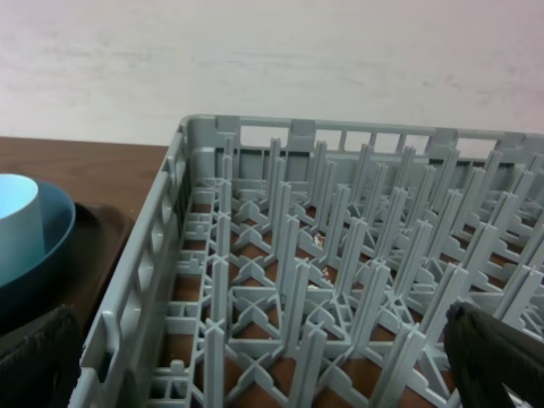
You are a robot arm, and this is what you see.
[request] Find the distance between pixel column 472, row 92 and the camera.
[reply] around 576 mm
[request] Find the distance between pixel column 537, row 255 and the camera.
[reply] around 276 mm
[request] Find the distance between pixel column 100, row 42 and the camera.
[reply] around 519 mm
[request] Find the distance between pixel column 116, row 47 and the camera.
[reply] around 524 mm
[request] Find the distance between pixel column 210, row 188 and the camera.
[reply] around 333 mm
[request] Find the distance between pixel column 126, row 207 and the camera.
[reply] around 438 mm
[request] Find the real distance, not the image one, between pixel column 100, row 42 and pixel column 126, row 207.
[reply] around 264 mm
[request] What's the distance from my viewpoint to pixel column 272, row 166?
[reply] around 327 mm
